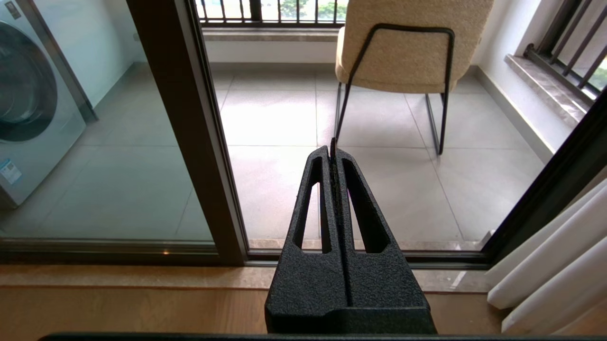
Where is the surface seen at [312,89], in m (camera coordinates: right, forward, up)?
(0.061, 2.113, 0.596)

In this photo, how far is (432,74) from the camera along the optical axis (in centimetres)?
135.6

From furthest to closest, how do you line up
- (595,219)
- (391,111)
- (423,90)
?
(391,111) → (423,90) → (595,219)

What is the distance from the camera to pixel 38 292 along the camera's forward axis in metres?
1.102

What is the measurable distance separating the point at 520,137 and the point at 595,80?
0.410 m

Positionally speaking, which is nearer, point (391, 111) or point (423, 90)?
point (423, 90)

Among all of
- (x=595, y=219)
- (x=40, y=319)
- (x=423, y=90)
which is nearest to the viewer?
(x=595, y=219)

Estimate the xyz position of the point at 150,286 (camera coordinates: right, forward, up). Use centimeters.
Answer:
(-54.6, 110.1, -39.2)

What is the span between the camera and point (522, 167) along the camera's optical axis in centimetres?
157.8

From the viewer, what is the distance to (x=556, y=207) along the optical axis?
2.666 feet

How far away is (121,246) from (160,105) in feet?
2.256

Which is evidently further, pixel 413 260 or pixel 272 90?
pixel 272 90

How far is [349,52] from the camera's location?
1.355 meters

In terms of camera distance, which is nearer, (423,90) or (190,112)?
(190,112)

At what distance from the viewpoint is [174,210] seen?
1014mm

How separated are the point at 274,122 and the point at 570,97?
4.992 feet

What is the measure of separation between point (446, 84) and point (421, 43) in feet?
0.822

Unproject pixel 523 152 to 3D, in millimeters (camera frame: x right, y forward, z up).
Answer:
(1196, 1659, 135)

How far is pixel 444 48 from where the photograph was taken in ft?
4.102

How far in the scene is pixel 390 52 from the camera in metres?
1.299

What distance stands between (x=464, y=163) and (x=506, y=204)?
29.4 centimetres

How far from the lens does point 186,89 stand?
0.643 m

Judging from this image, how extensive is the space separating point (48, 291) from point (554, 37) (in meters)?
2.647
